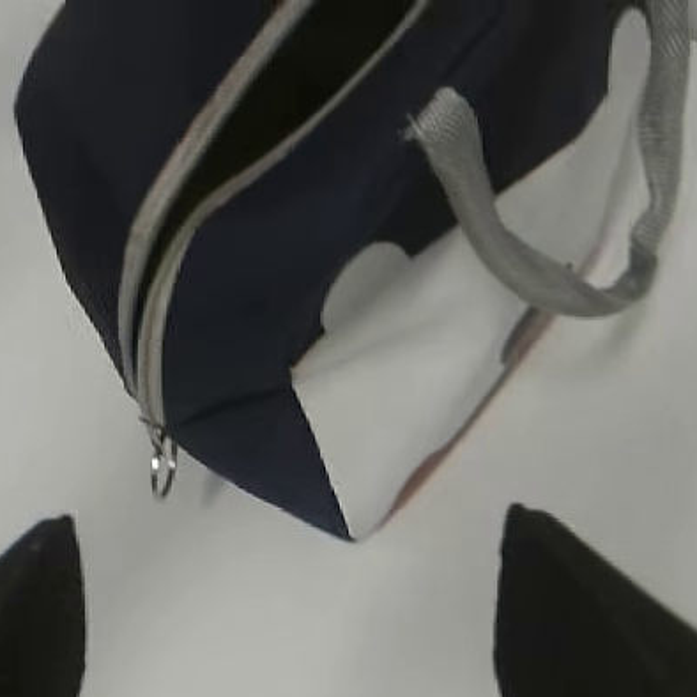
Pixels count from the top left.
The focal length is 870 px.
From where this photo was taken, how far away is the grey strap at (x=446, y=131)?
Estimated at 20.5 cm.
From where this photo was taken, how far away is the bag at (x=269, y=193)?
Estimated at 23.3 cm.
From where this photo was taken, how far away is the zipper at (x=144, y=381)?
Estimated at 30.1 cm.
